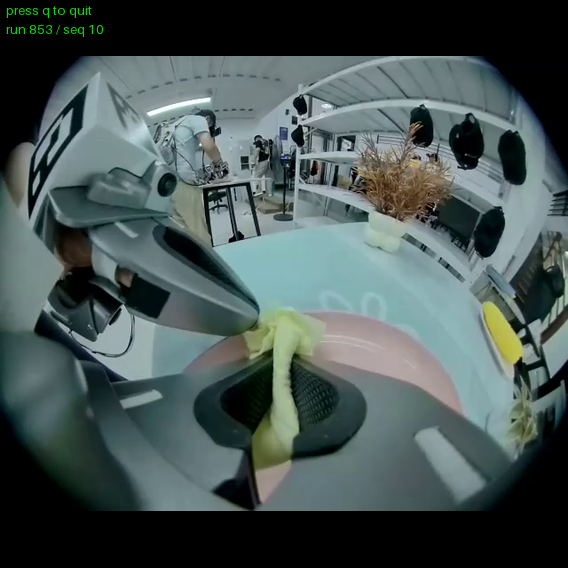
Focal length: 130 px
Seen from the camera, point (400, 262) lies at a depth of 9.5in.
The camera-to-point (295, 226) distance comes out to 77.3in.
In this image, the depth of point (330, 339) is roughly 4.6in.
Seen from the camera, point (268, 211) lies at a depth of 101.6in.
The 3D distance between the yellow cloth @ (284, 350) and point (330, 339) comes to 1.9in.
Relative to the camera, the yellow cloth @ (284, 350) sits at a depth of 3.8in.
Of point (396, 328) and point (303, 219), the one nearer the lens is point (396, 328).
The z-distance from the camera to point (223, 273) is 3.6in.
